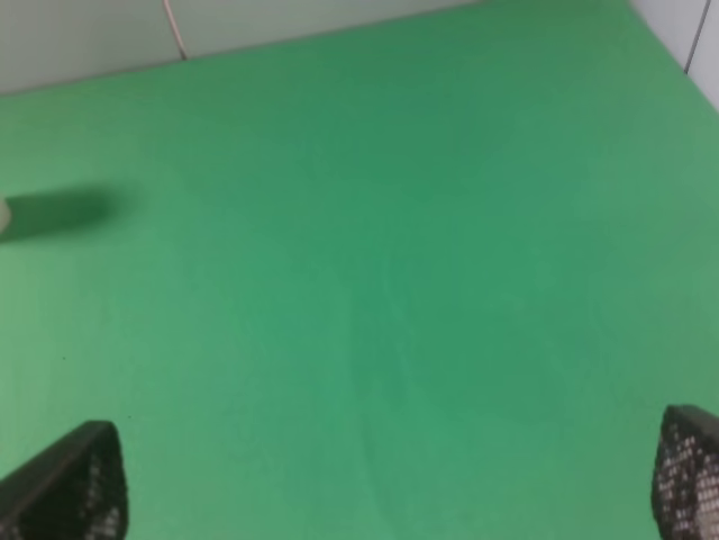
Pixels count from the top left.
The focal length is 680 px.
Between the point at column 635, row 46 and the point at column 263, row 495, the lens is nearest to the point at column 263, row 495.
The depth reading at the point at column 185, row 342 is 44.5 centimetres.
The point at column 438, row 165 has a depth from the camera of 53.3 centimetres.
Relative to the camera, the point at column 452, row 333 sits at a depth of 43.3 centimetres.
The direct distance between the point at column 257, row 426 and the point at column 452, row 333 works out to 13.2 centimetres.
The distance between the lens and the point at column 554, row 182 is 51.0 centimetres.
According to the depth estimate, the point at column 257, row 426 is 40.1 centimetres from the camera.
